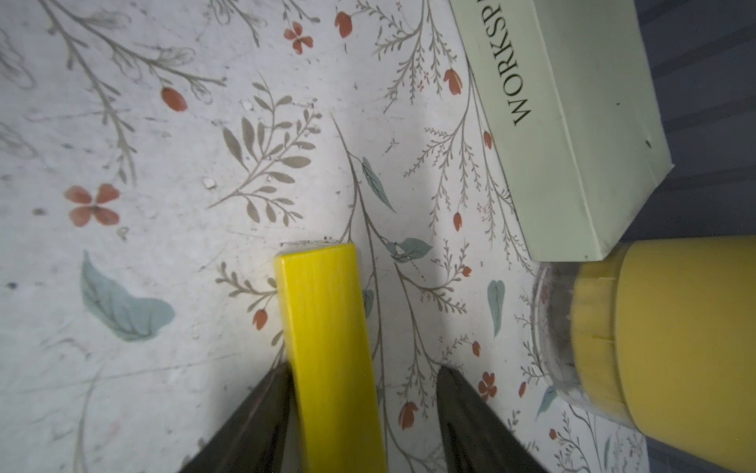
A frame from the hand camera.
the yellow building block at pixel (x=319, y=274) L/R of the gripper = Left
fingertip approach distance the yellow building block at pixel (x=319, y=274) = 1.5cm
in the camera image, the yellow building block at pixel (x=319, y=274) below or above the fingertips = Above
